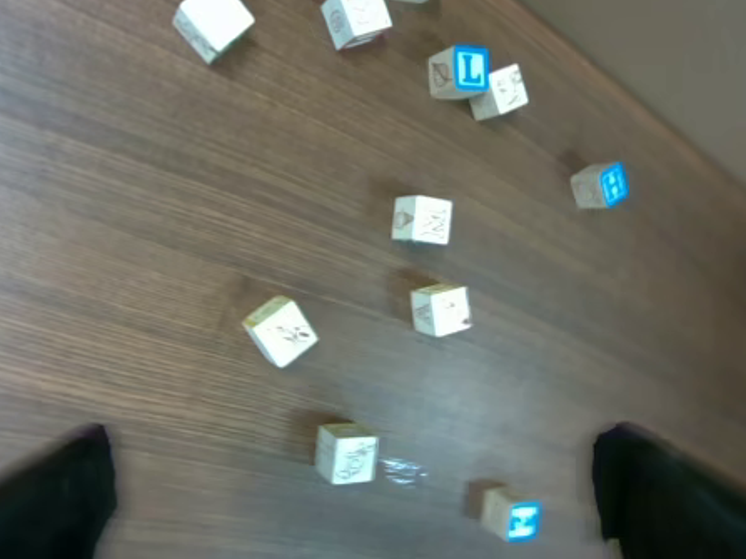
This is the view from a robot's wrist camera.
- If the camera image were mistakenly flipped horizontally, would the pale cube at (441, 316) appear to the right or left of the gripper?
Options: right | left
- left
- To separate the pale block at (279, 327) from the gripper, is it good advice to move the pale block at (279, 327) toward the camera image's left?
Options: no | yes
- yes
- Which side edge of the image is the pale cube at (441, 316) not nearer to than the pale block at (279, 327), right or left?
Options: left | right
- left
